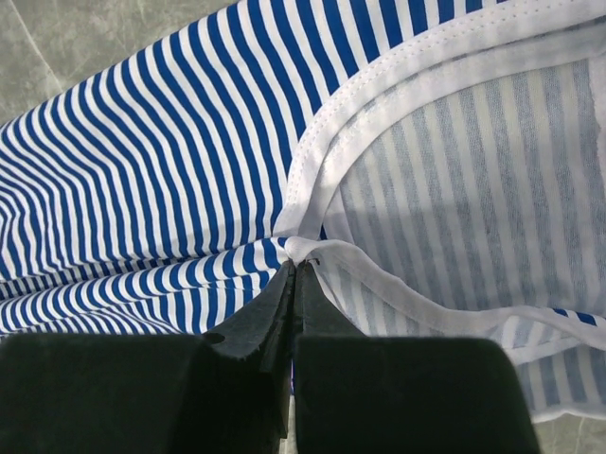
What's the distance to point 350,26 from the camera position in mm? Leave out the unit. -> 144
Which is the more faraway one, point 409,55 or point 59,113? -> point 59,113
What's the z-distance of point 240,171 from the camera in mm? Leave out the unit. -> 180
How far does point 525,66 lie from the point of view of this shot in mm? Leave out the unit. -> 137
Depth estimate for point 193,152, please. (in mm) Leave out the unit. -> 184
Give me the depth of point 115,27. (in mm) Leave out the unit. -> 180
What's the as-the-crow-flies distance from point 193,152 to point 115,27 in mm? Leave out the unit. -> 71
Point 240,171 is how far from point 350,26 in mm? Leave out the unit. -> 80
